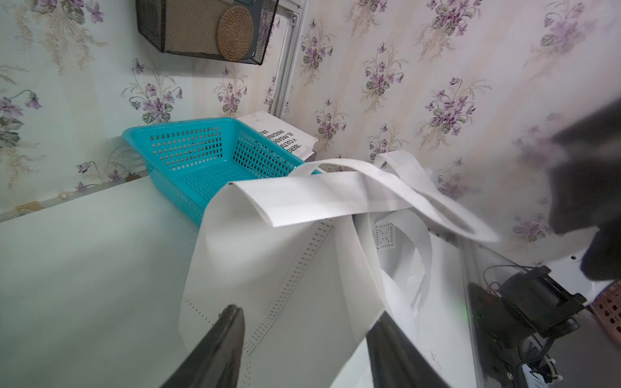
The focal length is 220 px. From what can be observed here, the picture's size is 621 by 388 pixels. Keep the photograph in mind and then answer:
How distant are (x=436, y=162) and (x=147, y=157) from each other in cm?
73.6

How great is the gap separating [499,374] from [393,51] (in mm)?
720

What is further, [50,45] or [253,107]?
[253,107]

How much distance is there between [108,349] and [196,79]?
0.51m

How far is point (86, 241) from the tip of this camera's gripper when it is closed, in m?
0.40

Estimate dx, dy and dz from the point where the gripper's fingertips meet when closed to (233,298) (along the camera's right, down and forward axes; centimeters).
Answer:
(-6.0, 3.2, 8.3)

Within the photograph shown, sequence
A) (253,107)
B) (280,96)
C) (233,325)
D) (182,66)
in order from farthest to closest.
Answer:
1. (280,96)
2. (253,107)
3. (182,66)
4. (233,325)

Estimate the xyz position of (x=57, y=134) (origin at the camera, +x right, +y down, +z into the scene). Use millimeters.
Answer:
(-411, -88, 358)

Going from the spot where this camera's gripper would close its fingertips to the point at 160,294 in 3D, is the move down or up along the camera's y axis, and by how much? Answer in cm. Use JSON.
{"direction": "down", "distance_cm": 8.4}

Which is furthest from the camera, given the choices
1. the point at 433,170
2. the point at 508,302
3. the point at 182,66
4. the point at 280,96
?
the point at 280,96

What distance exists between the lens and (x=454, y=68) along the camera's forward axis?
57.9 cm

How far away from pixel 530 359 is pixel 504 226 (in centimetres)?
37.0

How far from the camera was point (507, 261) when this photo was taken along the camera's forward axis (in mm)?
666

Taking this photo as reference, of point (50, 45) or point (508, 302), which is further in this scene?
point (508, 302)

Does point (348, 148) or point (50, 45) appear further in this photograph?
point (348, 148)

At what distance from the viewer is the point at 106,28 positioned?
0.36 m

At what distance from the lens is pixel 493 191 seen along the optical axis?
63.1 centimetres

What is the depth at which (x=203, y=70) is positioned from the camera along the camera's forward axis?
53.4cm

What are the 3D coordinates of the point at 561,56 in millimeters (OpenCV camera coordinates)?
(574, -284, 488)

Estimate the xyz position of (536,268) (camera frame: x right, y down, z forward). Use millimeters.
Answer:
(388, 123, 366)

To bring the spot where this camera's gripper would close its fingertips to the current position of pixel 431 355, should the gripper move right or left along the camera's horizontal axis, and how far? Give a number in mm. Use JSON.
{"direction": "right", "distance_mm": 208}

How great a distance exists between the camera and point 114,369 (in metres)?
0.23

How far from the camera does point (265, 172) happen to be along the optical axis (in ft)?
1.83

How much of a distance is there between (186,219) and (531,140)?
836 mm

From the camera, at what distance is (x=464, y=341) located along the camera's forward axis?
400mm

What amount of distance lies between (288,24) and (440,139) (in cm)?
58.5

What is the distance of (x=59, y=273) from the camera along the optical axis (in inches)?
11.24
